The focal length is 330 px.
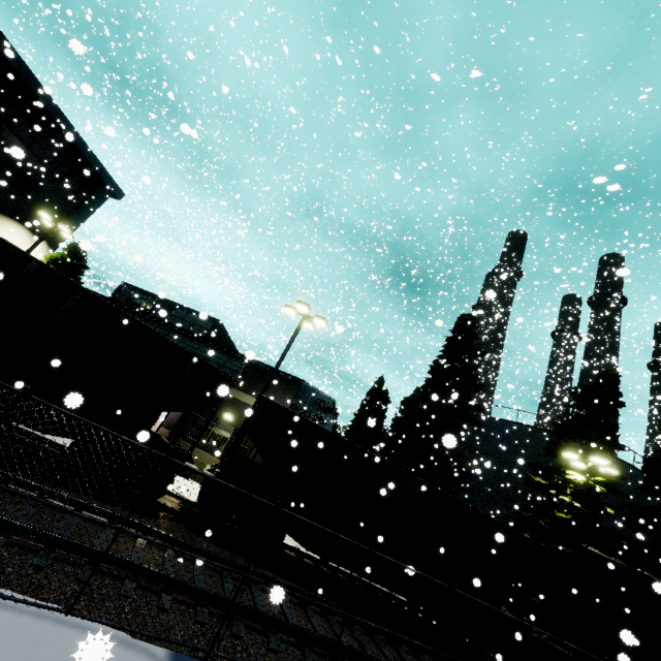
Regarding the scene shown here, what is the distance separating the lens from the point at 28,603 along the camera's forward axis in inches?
159

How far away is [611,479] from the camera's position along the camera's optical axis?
18.9 metres

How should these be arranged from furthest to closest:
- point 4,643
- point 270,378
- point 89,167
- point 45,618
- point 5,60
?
point 89,167, point 5,60, point 270,378, point 45,618, point 4,643

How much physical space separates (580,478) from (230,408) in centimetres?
2004

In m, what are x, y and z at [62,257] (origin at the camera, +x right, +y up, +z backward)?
(-17.76, 4.83, -21.91)

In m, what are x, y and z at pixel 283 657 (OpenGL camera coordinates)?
(-0.73, -5.10, -5.16)

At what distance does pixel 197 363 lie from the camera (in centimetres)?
1045

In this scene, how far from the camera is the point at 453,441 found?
3.56 m

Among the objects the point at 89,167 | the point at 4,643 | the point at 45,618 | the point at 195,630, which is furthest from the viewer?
the point at 89,167

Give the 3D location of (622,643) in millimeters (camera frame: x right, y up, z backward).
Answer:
(10008, -10751, -11336)

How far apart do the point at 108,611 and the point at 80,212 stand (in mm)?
29152

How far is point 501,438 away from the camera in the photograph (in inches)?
1032

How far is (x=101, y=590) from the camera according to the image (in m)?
4.99

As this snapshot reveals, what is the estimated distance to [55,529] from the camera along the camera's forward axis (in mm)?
6012

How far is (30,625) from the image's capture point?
3.88 metres

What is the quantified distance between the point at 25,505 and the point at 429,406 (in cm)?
2289

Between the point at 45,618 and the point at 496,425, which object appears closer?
the point at 45,618

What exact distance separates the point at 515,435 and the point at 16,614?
28902mm

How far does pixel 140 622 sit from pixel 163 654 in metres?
0.54

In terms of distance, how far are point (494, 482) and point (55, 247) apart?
122 feet

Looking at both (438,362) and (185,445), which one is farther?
(438,362)

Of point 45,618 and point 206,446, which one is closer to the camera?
point 45,618

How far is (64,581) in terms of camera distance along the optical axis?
4.78 metres
